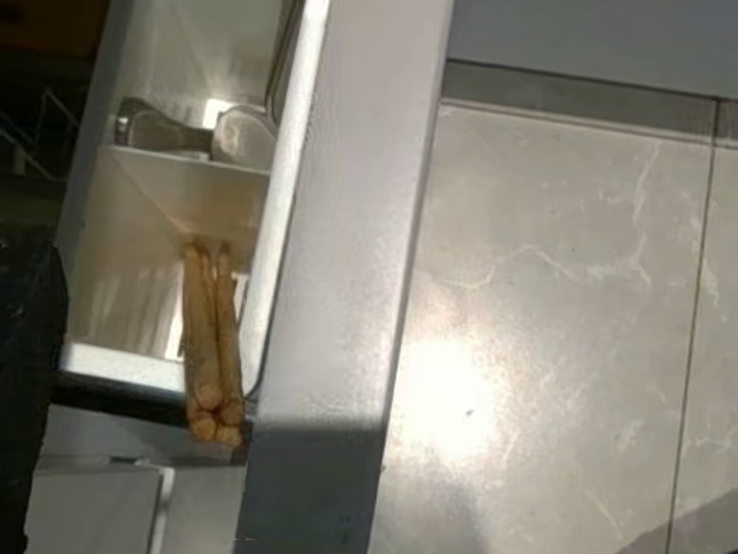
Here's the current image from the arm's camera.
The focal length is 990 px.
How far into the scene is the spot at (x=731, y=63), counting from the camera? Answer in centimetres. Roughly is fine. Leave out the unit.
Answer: 77
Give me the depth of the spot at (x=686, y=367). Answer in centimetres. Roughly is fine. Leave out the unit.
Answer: 88
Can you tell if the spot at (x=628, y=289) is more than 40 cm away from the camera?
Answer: Yep
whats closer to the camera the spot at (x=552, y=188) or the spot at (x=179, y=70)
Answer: spot at (x=179, y=70)
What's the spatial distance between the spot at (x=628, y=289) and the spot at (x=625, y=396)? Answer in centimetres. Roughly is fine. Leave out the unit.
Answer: 10
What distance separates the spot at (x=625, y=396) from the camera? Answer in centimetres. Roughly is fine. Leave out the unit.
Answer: 88
